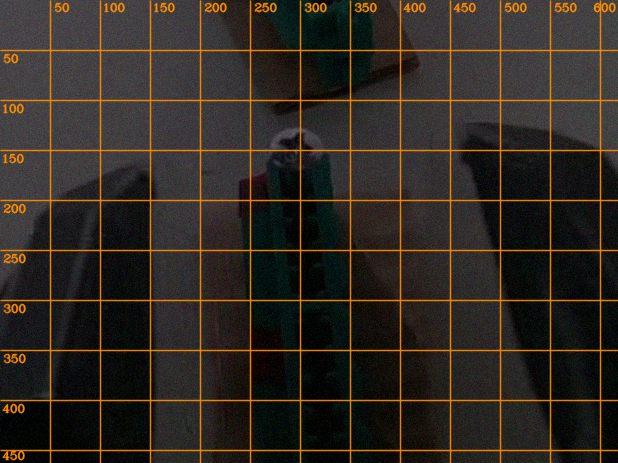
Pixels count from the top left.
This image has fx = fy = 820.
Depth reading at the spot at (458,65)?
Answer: ~0.129 m
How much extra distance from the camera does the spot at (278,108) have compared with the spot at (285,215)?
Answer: ~0.024 m
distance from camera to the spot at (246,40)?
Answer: ~0.134 m
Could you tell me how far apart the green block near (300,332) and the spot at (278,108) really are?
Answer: ~0.045 m
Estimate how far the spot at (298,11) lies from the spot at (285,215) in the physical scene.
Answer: ~0.039 m
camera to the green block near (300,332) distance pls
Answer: ~0.094 m
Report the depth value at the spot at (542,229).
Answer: ~0.083 m
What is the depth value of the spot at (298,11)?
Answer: ~0.125 m
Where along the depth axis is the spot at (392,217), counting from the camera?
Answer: ~0.113 m
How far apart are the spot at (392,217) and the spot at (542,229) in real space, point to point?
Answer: ~0.032 m
